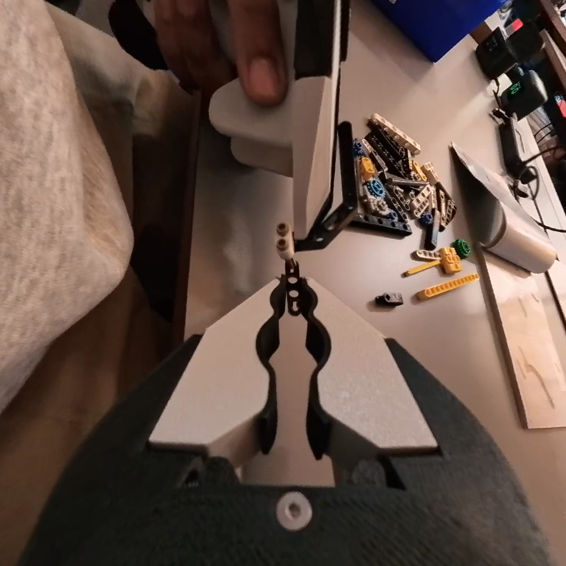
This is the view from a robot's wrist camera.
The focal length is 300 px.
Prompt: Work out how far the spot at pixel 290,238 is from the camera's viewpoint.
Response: 14.1 cm

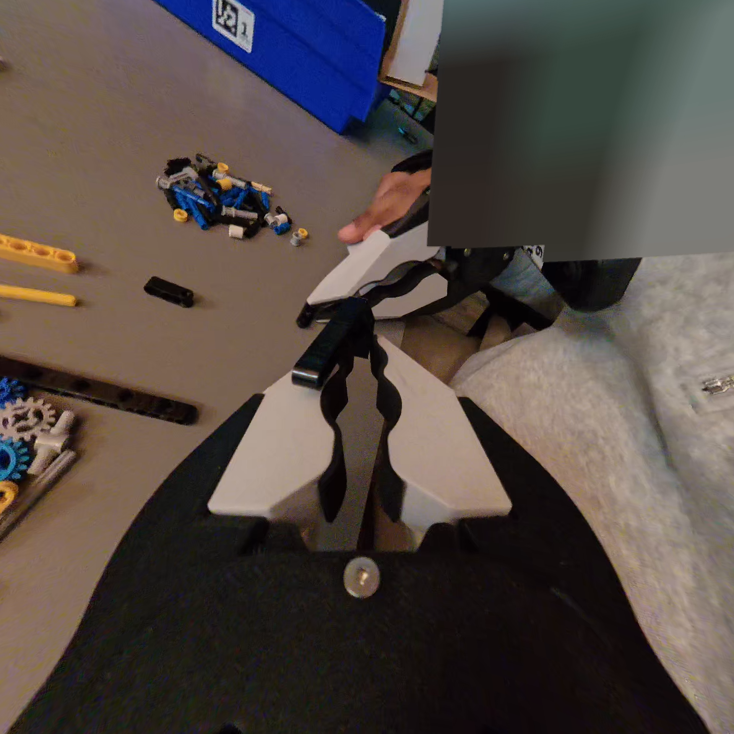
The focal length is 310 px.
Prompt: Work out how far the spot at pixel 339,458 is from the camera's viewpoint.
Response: 7.7 cm

